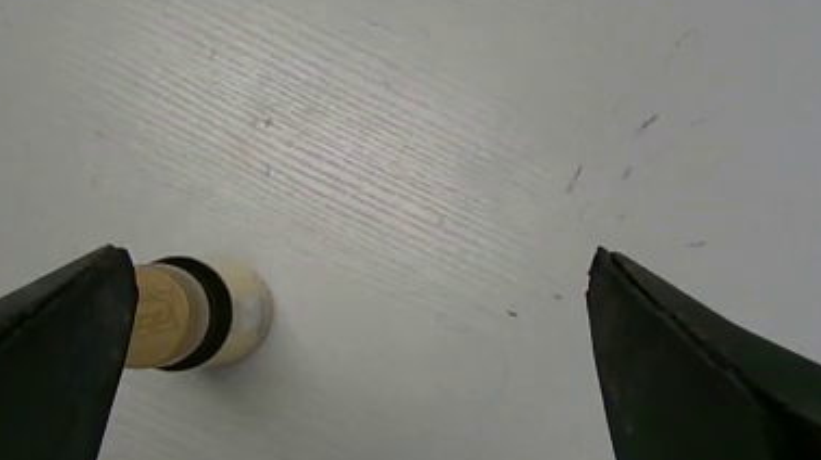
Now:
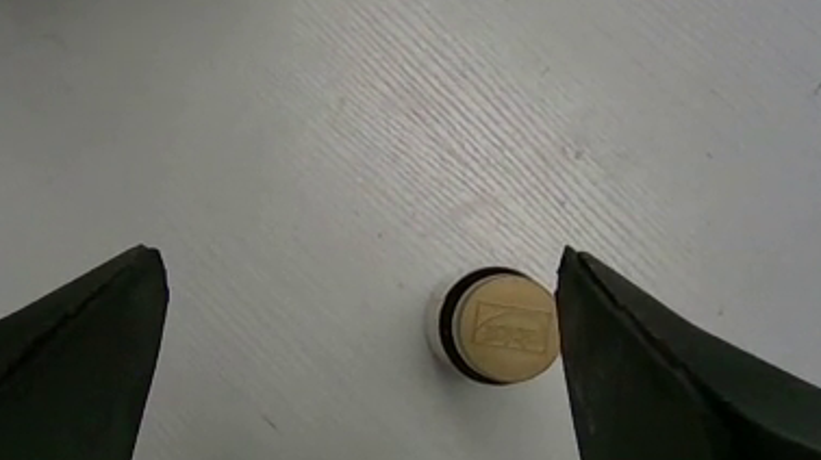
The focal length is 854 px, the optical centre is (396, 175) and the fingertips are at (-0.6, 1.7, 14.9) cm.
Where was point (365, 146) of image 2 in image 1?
[63, 182]
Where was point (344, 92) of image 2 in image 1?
[24, 137]
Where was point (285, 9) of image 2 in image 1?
out of view
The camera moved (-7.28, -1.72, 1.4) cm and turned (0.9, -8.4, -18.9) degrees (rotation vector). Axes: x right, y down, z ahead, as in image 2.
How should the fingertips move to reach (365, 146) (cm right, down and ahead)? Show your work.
Match in image 1: (63, 182)
Lens distortion: small
Corrected for the turn = (63, 182) rotated by (-0.9, 8.4, 18.9) degrees = (211, 111)
Disparity in x = 211 - 365 = -154 px
Pixels from centre = 211 - 396 = -185 px
Depth = (focal length * move right - pixels from centre * move ahead) / disparity = (854 * (-7.28) - (-185) * 1.4) / (-154) = (-6217.12 - (-259)) / (-154) = -5958.12 / (-154) = 38.7 cm
Right of the camera = (x - centre x) * depth / focal length = (365 - 396) * 38.7 / 854 = -1.4 cm
Down from the camera = (y - centre y) * depth / focal length = (146 - 175) * 38.7 / 854 = -1.3 cm
Offset = (right, down, depth) - fingertips = (-1.4, -1.3, 38.7) - (-0.6, 1.7, 14.9) = (-0.8, -3.0, 23.8) cm
Would closing now pinch that exact spot? no
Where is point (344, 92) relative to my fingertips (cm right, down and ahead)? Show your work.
Match in image 1: (24, 137)
Lens distortion: small
Corrected for the turn = (24, 137) rotated by (-0.9, 8.4, 18.9) degrees = (191, 59)
Disparity in x = 191 - 344 = -153 px
Pixels from centre = 191 - 396 = -205 px
Depth = (focal length * move right - pixels from centre * move ahead) / disparity = (854 * (-7.28) - (-205) * 1.4) / (-153) = (-6217.12 - (-287)) / (-153) = -5930.12 / (-153) = 38.8 cm
Right of the camera = (x - centre x) * depth / focal length = (344 - 396) * 38.8 / 854 = -2.4 cm
Down from the camera = (y - centre y) * depth / focal length = (92 - 175) * 38.8 / 854 = -3.8 cm
Offset = (right, down, depth) - fingertips = (-2.4, -3.8, 38.8) - (-0.6, 1.7, 14.9) = (-1.8, -5.5, 23.9) cm
Would closing now pinch that exact spot? no
